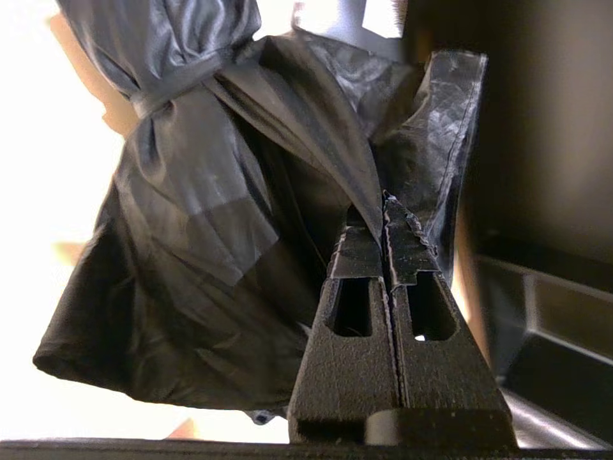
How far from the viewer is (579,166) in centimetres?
37.4

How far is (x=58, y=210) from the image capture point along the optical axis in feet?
0.710

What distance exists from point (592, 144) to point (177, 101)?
14.39 inches

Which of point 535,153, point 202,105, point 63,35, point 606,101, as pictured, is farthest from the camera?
point 535,153

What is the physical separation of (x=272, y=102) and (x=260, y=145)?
20 mm

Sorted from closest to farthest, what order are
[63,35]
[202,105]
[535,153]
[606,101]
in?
[202,105] < [63,35] < [606,101] < [535,153]

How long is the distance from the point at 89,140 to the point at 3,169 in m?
0.038

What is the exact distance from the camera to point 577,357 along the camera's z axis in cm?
68.7

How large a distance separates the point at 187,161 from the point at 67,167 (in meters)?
0.090

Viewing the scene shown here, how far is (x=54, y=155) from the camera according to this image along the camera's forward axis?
20.8 cm

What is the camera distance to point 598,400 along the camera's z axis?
61.2cm

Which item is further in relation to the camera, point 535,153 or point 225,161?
point 535,153

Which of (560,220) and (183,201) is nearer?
(183,201)

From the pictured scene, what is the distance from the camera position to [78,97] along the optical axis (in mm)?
206

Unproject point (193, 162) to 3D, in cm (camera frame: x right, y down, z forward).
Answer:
(-4.3, -2.6, 16.0)

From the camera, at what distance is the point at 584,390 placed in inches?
25.13

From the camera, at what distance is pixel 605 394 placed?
612 millimetres

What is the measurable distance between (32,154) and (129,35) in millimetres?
86

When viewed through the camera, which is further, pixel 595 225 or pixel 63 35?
pixel 595 225

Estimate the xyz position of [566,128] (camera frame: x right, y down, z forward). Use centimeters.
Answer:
(24.0, -9.4, 36.1)

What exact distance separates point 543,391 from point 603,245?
0.388 metres

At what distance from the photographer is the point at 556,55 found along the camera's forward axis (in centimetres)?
32.9

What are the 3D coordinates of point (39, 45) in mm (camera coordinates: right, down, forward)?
(-119, -83, 193)
